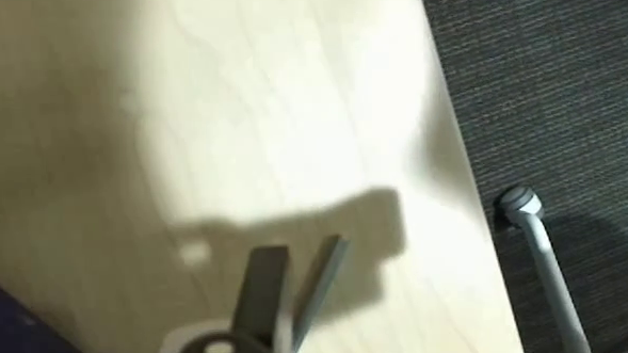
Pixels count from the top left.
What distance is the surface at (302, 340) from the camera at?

Roughly 9.9 in from the viewpoint.

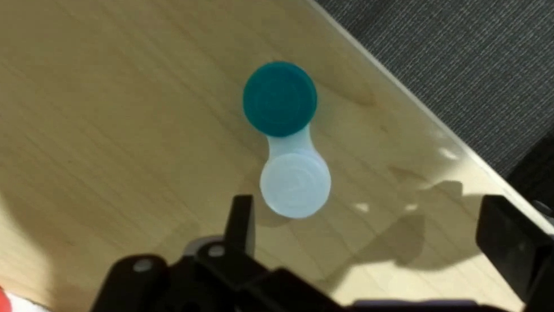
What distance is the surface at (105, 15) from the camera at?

Roughly 7.1 in from the viewpoint.

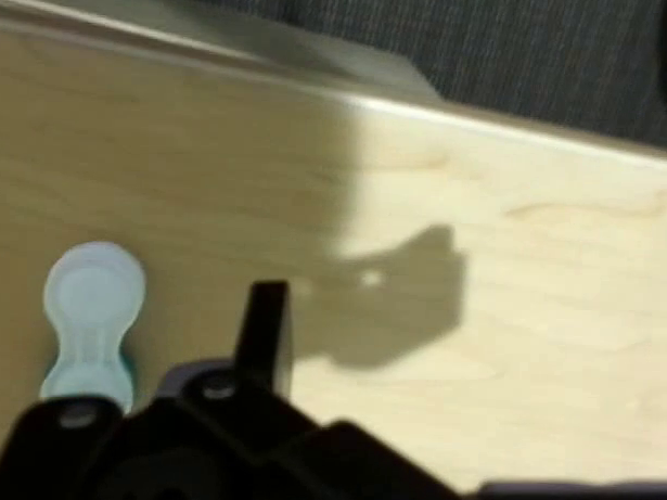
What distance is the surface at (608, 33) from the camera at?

Roughly 39.7 in from the viewpoint.

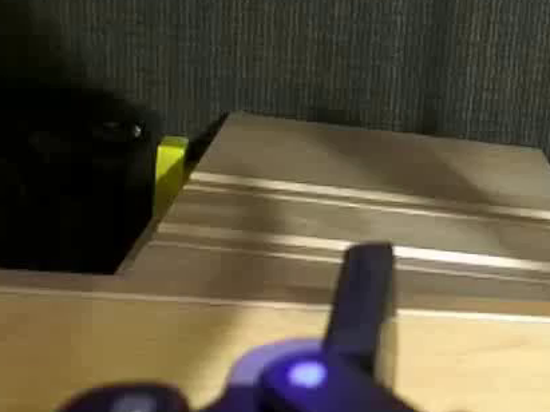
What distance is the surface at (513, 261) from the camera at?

Roughly 31.2 in from the viewpoint.

